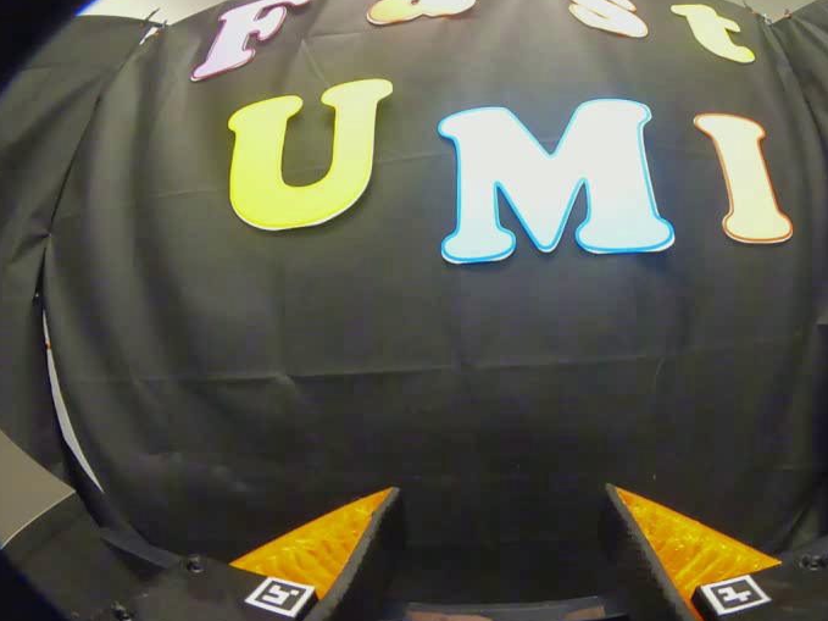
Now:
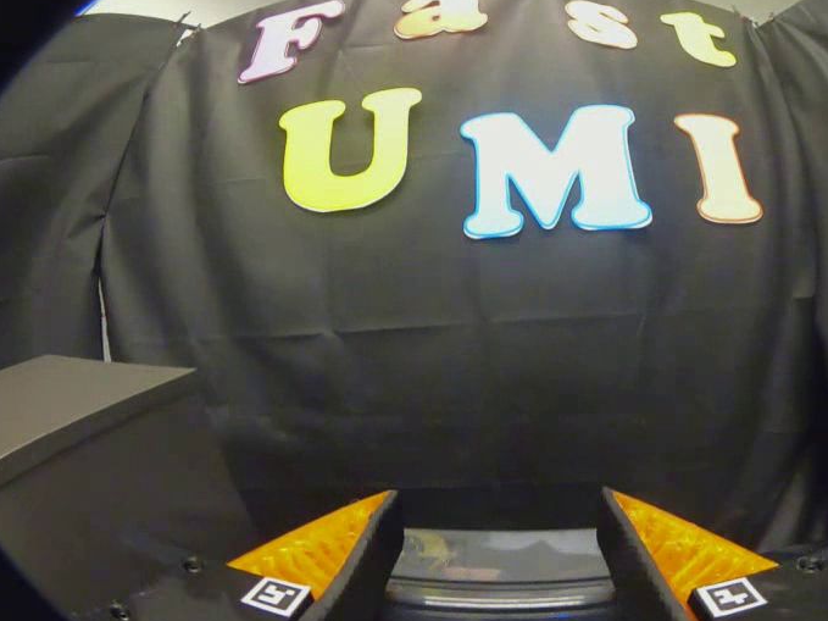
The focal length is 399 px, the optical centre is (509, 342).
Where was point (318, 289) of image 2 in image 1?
[270, 324]
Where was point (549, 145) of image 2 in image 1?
[547, 147]
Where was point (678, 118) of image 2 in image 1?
[698, 118]
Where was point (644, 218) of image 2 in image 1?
[664, 239]
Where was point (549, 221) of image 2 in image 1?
[547, 242]
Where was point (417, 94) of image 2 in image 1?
[387, 86]
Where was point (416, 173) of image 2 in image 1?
[384, 182]
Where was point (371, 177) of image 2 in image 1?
[330, 186]
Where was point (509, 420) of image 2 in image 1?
[499, 477]
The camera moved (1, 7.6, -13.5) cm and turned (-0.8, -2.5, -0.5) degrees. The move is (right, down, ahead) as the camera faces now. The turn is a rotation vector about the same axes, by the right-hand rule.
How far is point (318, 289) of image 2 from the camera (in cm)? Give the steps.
Same point in image 1: (270, 324)
Lens distortion: too large to triangulate
Depth ~ 73.9 cm
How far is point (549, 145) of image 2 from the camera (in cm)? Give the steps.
Same point in image 1: (547, 147)
Lens distortion: too large to triangulate
Depth ~ 68.9 cm
